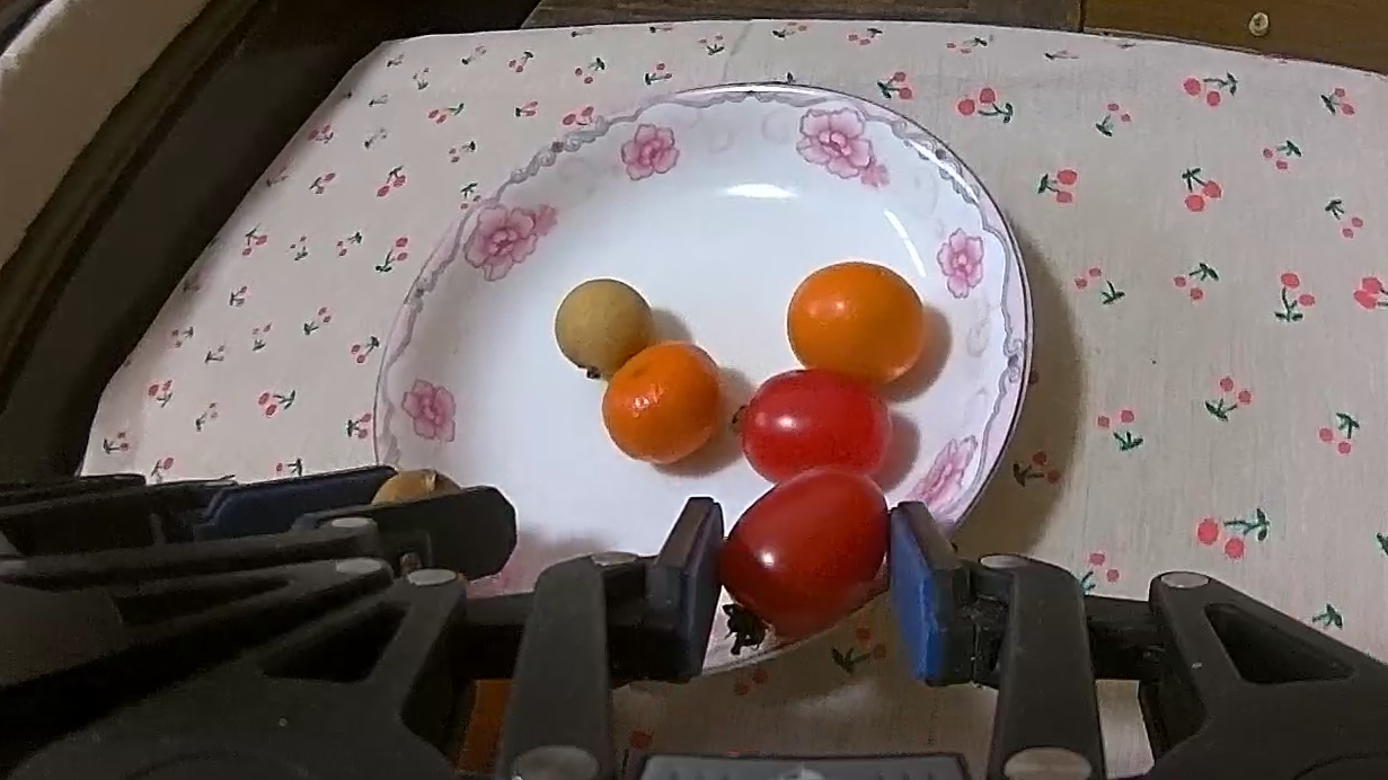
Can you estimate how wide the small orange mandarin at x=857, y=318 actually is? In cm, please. 3 cm
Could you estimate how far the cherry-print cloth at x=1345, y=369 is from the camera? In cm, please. 20 cm
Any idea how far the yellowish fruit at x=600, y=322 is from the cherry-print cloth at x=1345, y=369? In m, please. 0.21 m
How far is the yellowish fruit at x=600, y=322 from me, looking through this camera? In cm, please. 23 cm
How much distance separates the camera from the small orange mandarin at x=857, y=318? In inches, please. 8 in
